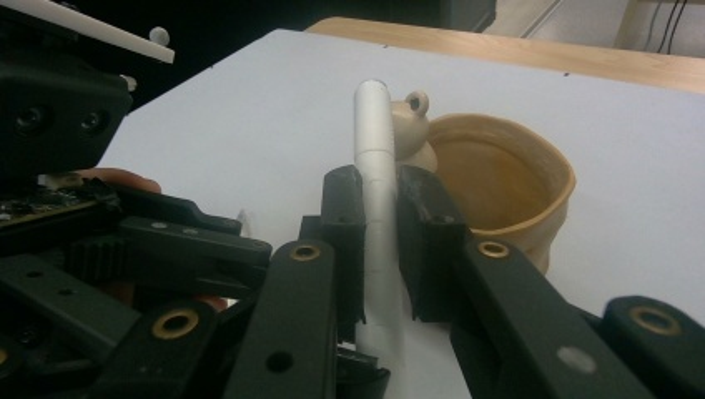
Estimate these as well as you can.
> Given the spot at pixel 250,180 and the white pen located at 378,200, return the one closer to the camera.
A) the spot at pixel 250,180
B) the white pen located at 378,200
B
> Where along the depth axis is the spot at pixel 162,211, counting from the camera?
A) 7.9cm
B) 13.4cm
B
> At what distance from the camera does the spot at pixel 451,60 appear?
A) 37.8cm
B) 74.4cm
A
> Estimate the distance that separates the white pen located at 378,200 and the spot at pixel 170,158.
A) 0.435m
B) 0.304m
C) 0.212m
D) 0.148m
B
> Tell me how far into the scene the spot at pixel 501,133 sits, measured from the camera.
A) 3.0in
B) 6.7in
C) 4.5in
B
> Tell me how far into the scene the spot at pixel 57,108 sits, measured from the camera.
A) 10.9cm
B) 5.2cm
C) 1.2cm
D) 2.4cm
A
